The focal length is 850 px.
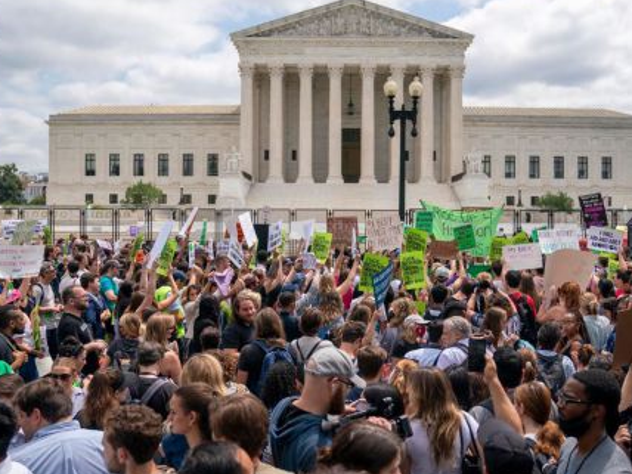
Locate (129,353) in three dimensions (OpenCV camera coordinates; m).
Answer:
(-1.90, 1.19, 8.68)

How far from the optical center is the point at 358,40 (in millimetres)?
63846

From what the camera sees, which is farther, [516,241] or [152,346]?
[516,241]

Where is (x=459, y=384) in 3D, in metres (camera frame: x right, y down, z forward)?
(1.06, 1.09, 6.19)

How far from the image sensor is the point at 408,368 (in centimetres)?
631

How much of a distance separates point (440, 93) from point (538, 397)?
64.5 meters

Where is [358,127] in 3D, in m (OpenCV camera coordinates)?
(3.51, -9.09, 70.22)

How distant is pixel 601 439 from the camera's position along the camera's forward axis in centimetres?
466

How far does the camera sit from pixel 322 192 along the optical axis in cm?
6347

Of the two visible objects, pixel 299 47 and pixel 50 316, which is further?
pixel 299 47

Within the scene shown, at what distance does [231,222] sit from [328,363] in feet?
60.9

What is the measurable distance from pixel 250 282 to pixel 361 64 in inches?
2111

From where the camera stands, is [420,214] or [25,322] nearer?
[25,322]

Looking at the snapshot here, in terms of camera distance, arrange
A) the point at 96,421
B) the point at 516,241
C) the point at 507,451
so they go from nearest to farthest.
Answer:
the point at 507,451
the point at 96,421
the point at 516,241

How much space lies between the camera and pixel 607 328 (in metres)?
8.96

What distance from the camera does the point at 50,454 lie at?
4921 mm

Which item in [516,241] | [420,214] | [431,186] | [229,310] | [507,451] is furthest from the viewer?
[431,186]

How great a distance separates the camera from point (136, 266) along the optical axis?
58.4 ft

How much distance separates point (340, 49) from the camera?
64216 mm

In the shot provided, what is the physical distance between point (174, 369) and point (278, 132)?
5853 centimetres

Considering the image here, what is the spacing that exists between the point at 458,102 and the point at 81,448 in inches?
2449

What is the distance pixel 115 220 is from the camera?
42.3 metres

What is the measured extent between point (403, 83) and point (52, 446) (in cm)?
6304
